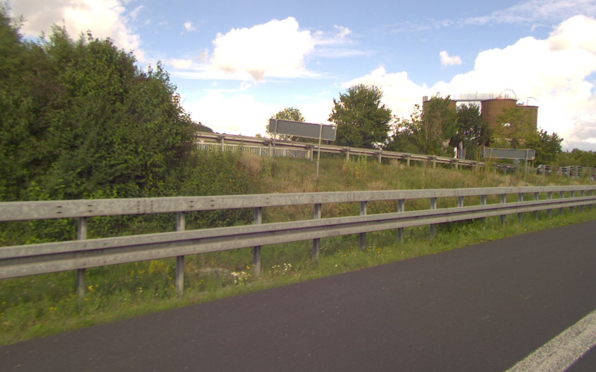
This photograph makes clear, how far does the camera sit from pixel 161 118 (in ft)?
30.2

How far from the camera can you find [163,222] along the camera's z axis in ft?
29.6

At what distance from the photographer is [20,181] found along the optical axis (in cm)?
766

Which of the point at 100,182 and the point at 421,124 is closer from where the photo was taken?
the point at 100,182

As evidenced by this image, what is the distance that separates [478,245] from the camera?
963 cm

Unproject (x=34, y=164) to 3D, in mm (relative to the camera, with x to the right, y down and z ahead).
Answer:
(-4948, -389, 7958)

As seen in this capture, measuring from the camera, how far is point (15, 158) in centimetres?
745

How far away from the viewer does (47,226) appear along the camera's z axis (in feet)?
24.3

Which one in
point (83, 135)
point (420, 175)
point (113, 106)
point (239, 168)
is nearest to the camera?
point (83, 135)

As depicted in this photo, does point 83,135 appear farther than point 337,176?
No

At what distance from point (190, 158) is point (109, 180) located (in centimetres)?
312

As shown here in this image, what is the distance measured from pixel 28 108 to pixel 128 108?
1884mm

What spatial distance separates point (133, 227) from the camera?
8.50 metres

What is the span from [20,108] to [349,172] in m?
11.3

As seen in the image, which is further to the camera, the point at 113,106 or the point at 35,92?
the point at 113,106

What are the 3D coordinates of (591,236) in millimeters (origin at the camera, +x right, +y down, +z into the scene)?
(7120, 1175, 11204)

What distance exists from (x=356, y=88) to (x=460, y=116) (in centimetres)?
1605

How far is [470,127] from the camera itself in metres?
54.6

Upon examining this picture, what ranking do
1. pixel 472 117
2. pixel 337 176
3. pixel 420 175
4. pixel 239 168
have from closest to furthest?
1. pixel 239 168
2. pixel 337 176
3. pixel 420 175
4. pixel 472 117

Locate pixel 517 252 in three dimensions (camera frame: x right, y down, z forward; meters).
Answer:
(4.16, 1.21, 8.68)

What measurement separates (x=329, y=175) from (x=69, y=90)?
9580mm

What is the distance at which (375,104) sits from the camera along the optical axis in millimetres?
42187

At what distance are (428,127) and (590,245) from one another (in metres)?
42.1
